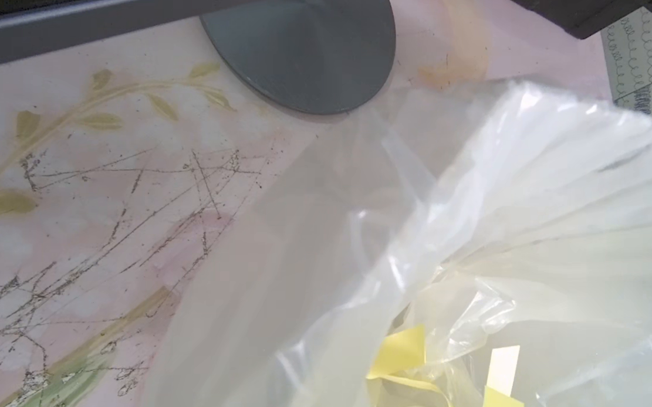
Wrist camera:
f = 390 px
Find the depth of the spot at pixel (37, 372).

11.4 in

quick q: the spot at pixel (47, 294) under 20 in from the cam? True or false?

True

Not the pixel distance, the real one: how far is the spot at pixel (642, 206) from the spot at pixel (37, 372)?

14.4 in

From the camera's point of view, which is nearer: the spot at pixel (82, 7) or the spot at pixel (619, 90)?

The spot at pixel (82, 7)

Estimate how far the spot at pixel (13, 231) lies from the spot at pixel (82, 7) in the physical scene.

8.5 in

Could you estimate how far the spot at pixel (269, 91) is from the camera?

14.7 in

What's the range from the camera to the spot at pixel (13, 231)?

12.1 in

